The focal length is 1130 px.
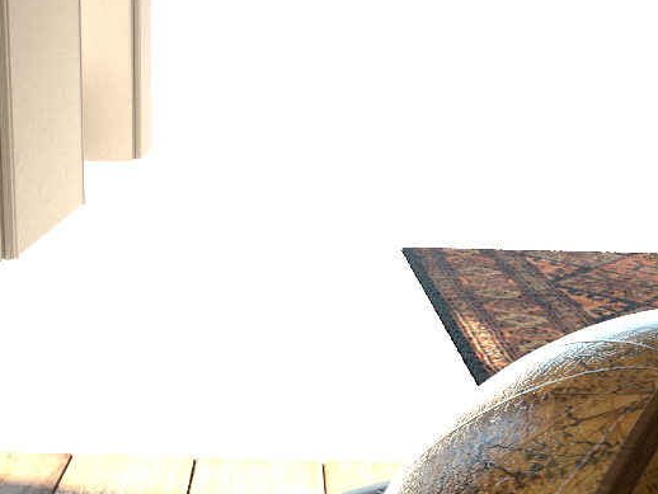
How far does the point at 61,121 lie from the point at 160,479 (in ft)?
22.2

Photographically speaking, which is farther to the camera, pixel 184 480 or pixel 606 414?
pixel 184 480

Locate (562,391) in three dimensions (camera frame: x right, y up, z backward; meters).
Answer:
(0.24, -0.15, -1.15)

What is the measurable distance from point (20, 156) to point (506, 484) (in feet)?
27.0

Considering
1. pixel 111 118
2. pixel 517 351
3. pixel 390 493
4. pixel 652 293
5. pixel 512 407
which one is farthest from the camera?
pixel 111 118

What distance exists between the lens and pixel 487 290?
7.96 metres

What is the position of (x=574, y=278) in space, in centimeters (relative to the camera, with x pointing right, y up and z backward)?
(182, -24, -849)

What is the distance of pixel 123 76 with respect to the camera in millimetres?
15764

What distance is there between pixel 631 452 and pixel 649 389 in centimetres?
13

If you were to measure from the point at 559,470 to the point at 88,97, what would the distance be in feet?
50.3

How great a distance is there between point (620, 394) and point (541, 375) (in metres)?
0.12

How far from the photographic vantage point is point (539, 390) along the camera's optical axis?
46.2 inches

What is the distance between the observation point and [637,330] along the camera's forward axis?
1212mm

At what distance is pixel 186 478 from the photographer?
170 inches

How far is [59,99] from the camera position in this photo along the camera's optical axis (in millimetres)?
10368

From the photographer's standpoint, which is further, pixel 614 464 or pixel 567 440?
pixel 567 440

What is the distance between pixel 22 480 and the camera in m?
4.23

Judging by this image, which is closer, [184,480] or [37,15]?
[184,480]

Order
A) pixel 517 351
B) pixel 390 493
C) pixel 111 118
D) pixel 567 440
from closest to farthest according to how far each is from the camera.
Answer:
pixel 567 440
pixel 390 493
pixel 517 351
pixel 111 118

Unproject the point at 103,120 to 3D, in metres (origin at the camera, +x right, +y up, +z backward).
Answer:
(-3.15, 1.77, -15.86)

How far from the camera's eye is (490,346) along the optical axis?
6430mm

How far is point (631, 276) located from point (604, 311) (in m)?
1.36

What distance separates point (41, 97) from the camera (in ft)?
31.5
